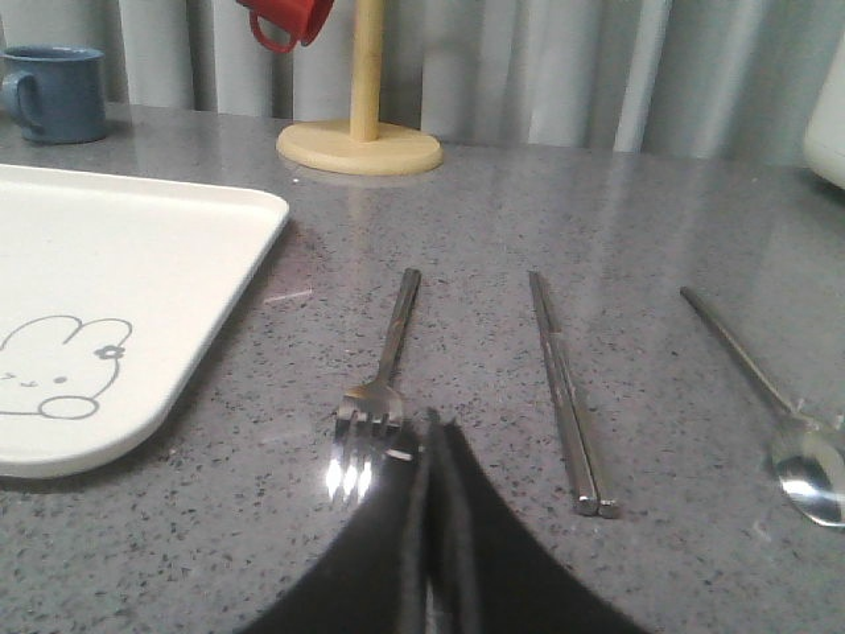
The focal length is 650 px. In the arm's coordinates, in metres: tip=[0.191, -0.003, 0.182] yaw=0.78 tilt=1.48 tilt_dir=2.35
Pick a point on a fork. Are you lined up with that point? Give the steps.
Fork: pixel (384, 371)
Spot straight below the gripper: below the image
Error right in the image ≈ -0.016 m
Error up in the image ≈ 0.146 m
Image right, in the arm's axes = (cos(yaw), sin(yaw)) = (cos(0.78), sin(0.78)) = (0.711, 0.703)
Image up, in the arm's axes = (-sin(yaw), cos(yaw)) = (-0.703, 0.711)
Move = error right × image right + error up × image up = -0.016 × (0.711, 0.703) + 0.146 × (-0.703, 0.711) = (-0.114, 0.093) m
Target = tip + move = (0.191, -0.003) + (-0.114, 0.093) = (0.077, 0.090) m
Distance to move = √((-0.114)² + 0.093²) = 0.147 m
Lined up (within 0.02 m)? 0.147 ≥ 0.02, so no
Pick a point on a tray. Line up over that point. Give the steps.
Tray: pixel (118, 303)
Spot straight below the gripper: below the image
Error right in the image ≈ -0.145 m
Error up in the image ≈ 0.188 m
Image right, in the arm's axes = (cos(yaw), sin(yaw)) = (cos(0.78), sin(0.78)) = (0.711, 0.703)
Image up, in the arm's axes = (-sin(yaw), cos(yaw)) = (-0.703, 0.711)
Move = error right × image right + error up × image up = -0.145 × (0.711, 0.703) + 0.188 × (-0.703, 0.711) = (-0.235, 0.032) m
Target = tip + move = (0.191, -0.003) + (-0.235, 0.032) = (-0.044, 0.029) m
Distance to move = √((-0.235)² + 0.032²) = 0.237 m
Lined up already (within 0.02 m)? 0.237 ≥ 0.02, so no
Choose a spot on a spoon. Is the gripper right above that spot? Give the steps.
Spoon: pixel (810, 466)
Spot straight below the gripper: below the image
Error right in the image ≈ 0.142 m
Error up in the image ≈ 0.101 m
Image right, in the arm's axes = (cos(yaw), sin(yaw)) = (cos(0.78), sin(0.78)) = (0.711, 0.703)
Image up, in the arm's axes = (-sin(yaw), cos(yaw)) = (-0.703, 0.711)
Move = error right × image right + error up × image up = 0.142 × (0.711, 0.703) + 0.101 × (-0.703, 0.711) = (0.030, 0.172) m
Target = tip + move = (0.191, -0.003) + (0.030, 0.172) = (0.221, 0.169) m
Distance to move = √(0.030² + 0.172²) = 0.175 m
Lined up (within 0.02 m)? 0.175 ≥ 0.02, so no
